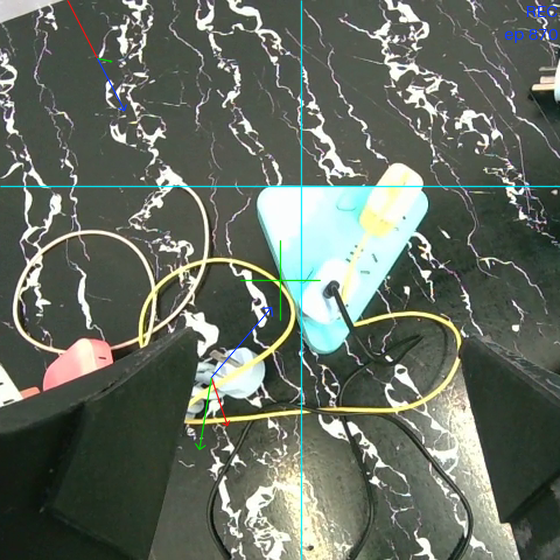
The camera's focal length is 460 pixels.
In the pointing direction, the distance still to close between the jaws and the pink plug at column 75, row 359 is 0.094 meters.
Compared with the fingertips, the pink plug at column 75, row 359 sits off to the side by 0.196 meters left.
